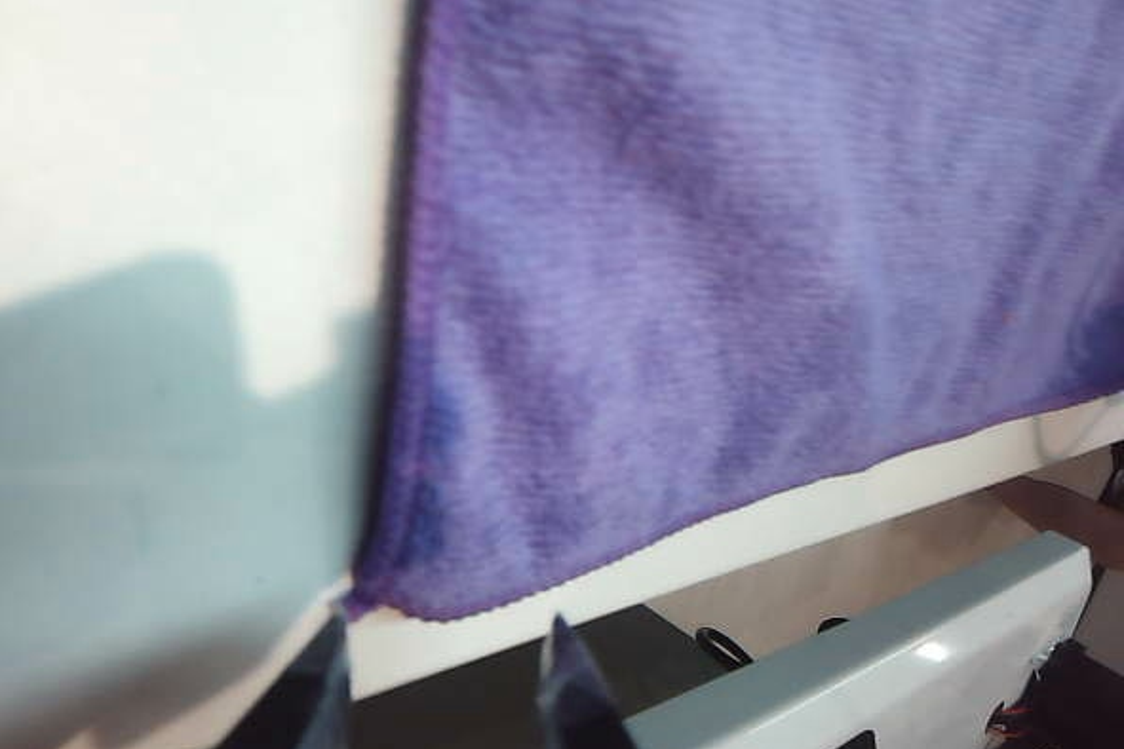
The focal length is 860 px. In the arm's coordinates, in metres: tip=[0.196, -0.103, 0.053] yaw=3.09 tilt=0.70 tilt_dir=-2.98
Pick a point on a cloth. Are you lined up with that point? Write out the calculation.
Cloth: at (767, 189)
Going straight down, the gripper lands at: (314, 512)
Gap right in the image: about 0.084 m
Gap up in the image: about 0.035 m
Image right, in the arm's axes = (cos(yaw), sin(yaw)) = (cos(3.09), sin(3.09)) = (-0.999, 0.052)
Image up, in the arm's axes = (-sin(yaw), cos(yaw)) = (-0.052, -0.999)
Move = gap right * image right + gap up * image up = 0.084 * (-0.999, 0.052) + 0.035 * (-0.052, -0.999) = (-0.086, -0.031) m
New position = tip + move = (0.196, -0.103) + (-0.086, -0.031) = (0.110, -0.134) m
Length of the move = sqrt((-0.086)^2 + (-0.031)^2) = 0.091 m
Lined up (within 0.02 m)? 0.091 >= 0.02, so no
